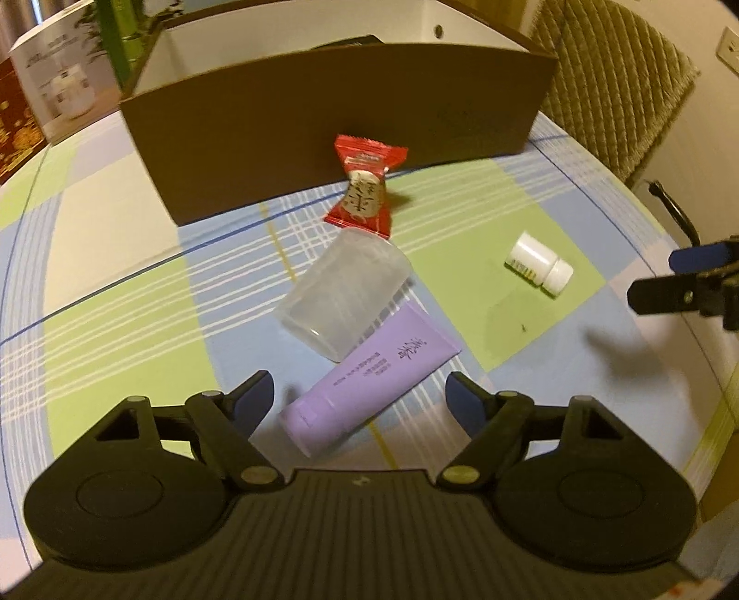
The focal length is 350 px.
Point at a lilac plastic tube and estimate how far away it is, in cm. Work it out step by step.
Location: (409, 346)
Endpoints: (348, 355), (386, 406)
Apparent size = √((386 − 348)² + (406 − 355)²) = 64 px
Physical size ≈ 3.4 cm
Depth = focal length × physical size ÷ apparent size = 350 × 3.4 ÷ 64 = 18.6 cm
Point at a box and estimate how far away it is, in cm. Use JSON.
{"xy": [234, 115], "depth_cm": 18.6}
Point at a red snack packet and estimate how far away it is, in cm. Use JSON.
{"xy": [365, 159], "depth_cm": 22.2}
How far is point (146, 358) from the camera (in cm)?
19.2
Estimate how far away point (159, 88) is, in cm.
14.7
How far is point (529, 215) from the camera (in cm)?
27.0
